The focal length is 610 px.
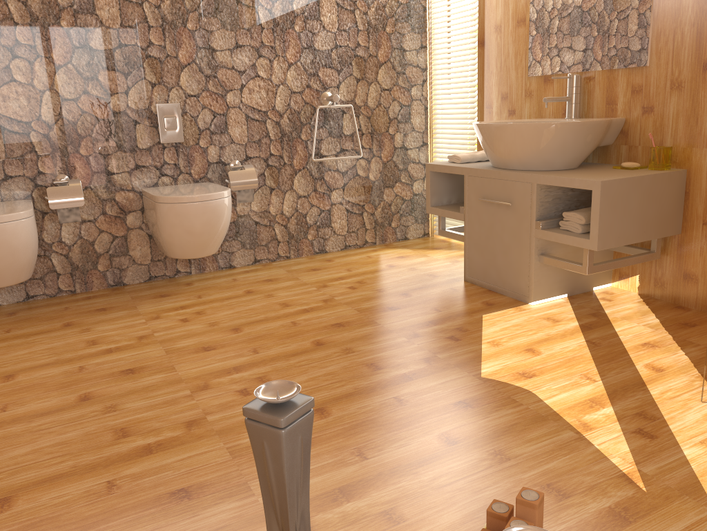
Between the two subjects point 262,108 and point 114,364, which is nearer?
point 114,364

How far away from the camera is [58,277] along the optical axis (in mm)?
3097

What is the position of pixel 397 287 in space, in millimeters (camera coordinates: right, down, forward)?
(217, 108, 3037)

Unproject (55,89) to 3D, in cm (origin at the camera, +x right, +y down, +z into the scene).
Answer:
(-142, -84, 293)

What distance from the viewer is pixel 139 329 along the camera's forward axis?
2601 millimetres

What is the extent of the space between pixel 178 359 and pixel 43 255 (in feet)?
4.12

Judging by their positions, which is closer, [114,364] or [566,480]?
[566,480]

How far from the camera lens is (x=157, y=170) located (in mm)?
3221

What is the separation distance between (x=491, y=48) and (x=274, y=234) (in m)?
1.60

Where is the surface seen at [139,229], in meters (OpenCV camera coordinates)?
(-1.13, -0.19, 3.24)

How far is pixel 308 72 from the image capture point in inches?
138

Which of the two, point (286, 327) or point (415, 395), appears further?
point (286, 327)

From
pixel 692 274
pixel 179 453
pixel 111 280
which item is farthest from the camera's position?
pixel 111 280

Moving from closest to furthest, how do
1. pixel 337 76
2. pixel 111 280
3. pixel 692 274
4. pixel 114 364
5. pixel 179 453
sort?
pixel 179 453 < pixel 114 364 < pixel 692 274 < pixel 111 280 < pixel 337 76

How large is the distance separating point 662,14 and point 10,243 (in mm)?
2829

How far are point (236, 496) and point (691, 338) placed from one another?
1735 mm

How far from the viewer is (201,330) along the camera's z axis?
256cm

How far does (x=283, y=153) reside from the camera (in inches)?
139

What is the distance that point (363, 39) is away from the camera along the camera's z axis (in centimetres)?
362

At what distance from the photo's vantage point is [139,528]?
134 cm

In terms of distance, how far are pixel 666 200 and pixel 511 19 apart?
1341 mm

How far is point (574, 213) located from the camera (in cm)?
248

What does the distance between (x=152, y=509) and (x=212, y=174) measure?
224 centimetres
